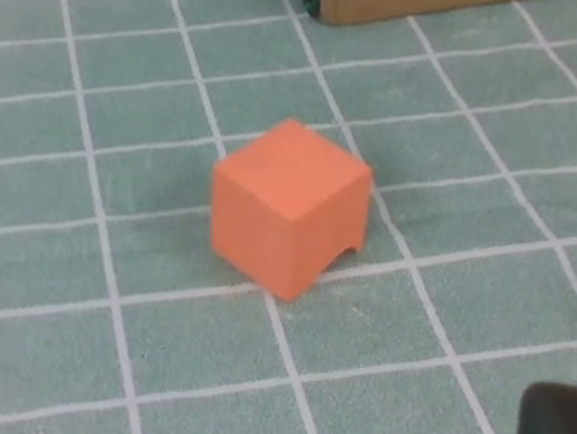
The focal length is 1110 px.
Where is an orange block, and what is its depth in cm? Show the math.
Pixel: (291, 192)
Opposite edges: (241, 271), (333, 144)
Span in pixels = sqrt((333 - 241)**2 + (271 - 144)**2) = 157 px
Physical span ~ 5.0 cm
Distance from the camera = focal length * physical span / span in pixels = 1110 * 5.0 / 157 = 35.4 cm
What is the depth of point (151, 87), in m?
0.443
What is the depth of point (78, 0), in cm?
49.4
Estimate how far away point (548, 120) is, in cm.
42.0
